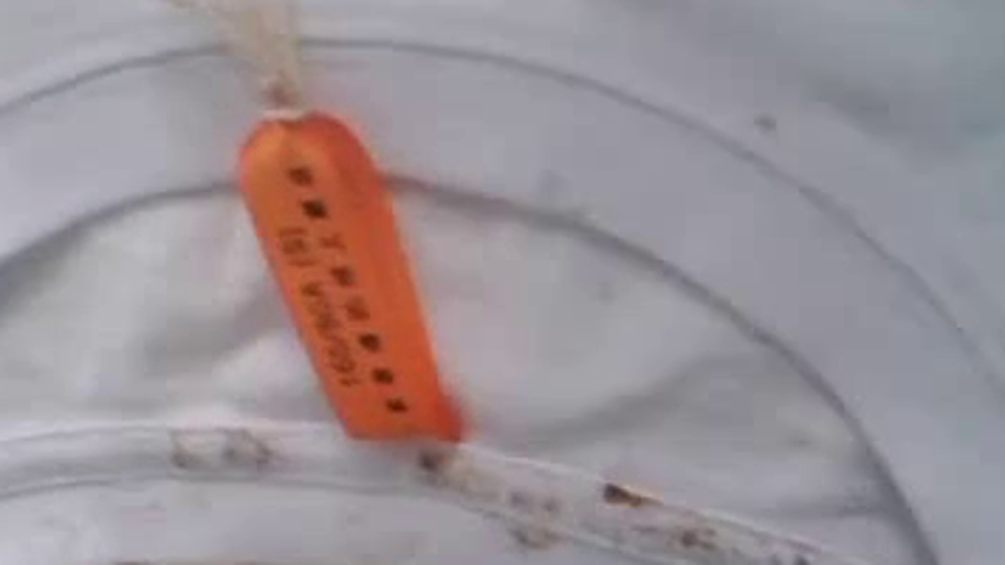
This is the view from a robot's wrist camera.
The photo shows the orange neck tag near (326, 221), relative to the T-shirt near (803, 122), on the left.
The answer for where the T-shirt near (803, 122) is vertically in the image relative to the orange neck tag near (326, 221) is up.
